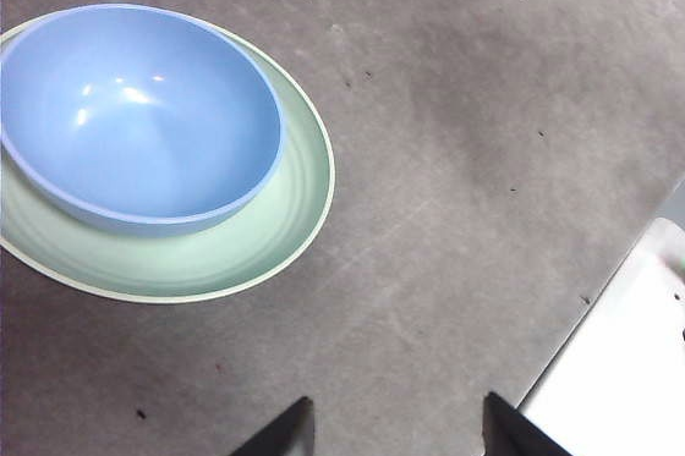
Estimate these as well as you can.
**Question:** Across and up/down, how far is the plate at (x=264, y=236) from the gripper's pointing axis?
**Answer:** It's 8.2 cm left and 2.2 cm down in the gripper's frame.

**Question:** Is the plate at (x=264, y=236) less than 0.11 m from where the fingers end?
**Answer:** No

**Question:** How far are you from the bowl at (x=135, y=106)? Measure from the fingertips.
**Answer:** That's about 29.6 cm.

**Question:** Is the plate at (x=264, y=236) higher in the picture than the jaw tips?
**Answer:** Yes.

